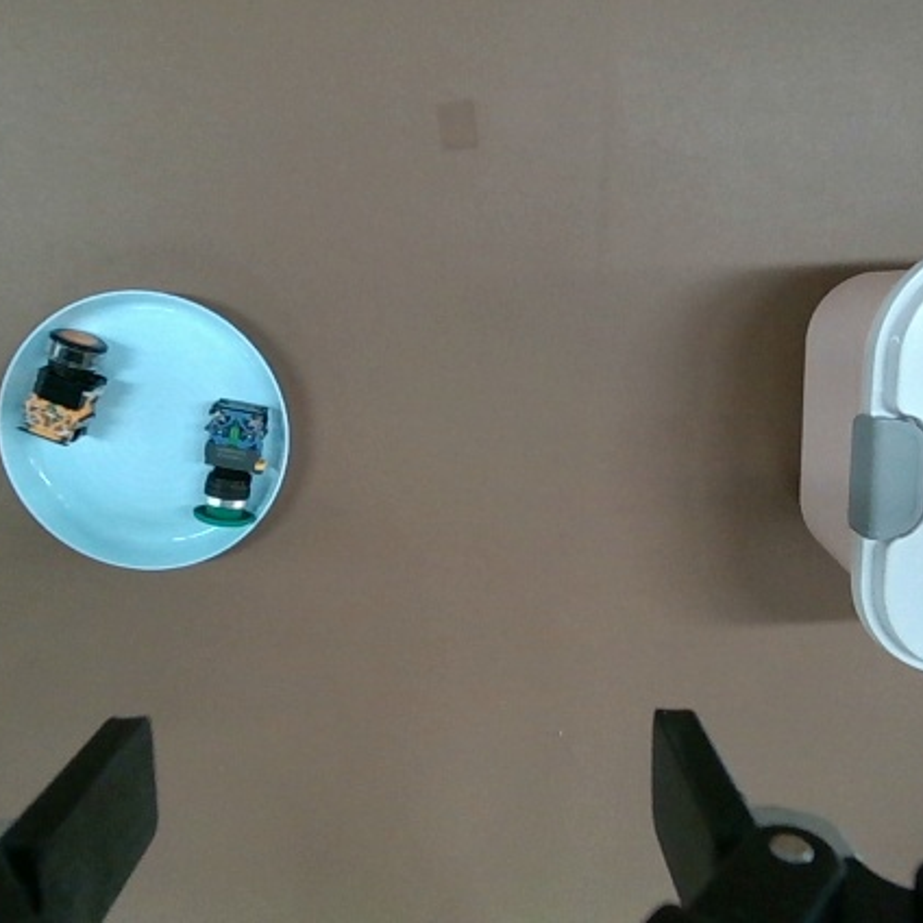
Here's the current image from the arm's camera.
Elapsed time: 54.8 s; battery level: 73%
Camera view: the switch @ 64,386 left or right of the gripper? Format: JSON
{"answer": "left"}
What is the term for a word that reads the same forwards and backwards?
Such a word is called a palindrome.
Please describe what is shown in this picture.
The picture shows a brown surface seen from above, with a light blue plate holding two small electrical components on the left, part of a lidded container on the right, and dark gripper fingers at the bottom.
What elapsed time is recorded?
The recorded elapsed time is 54.8 s.
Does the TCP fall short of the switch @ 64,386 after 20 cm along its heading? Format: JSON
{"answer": true}
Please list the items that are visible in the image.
The visible items are a light blue plate, two small electrical components, a pale container with a white lid and grey clasp, and two dark gripper fingers.
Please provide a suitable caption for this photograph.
Two small electrical components rest on a light blue plate near a lidded container, viewed from above a robotic gripper.
